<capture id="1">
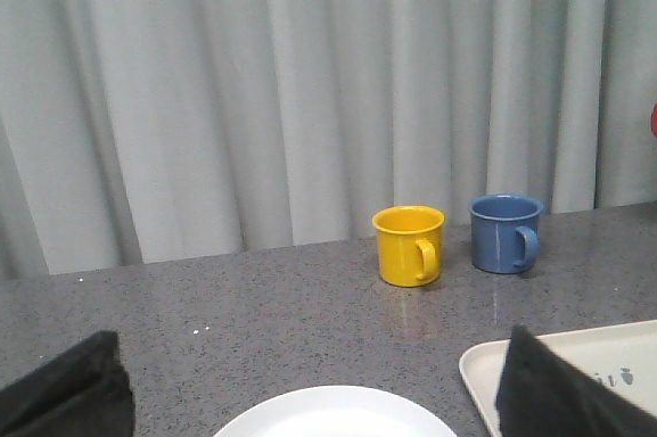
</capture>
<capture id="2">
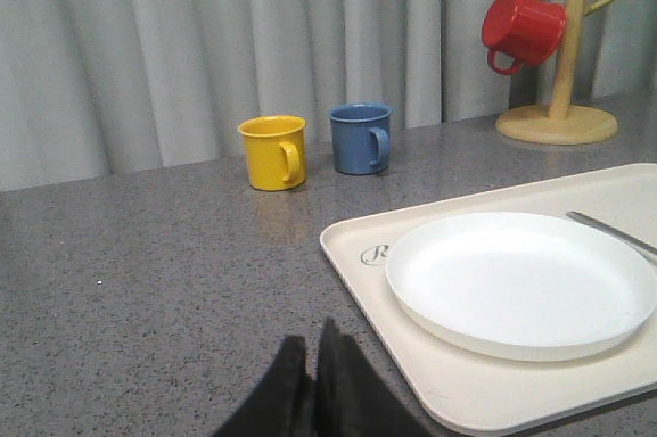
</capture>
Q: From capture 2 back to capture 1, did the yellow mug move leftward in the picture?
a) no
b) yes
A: a
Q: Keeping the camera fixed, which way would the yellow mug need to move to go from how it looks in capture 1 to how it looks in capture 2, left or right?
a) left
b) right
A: a
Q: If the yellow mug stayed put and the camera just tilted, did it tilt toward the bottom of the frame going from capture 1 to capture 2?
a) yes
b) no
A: a
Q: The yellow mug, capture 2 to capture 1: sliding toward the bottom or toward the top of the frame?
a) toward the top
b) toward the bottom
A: b
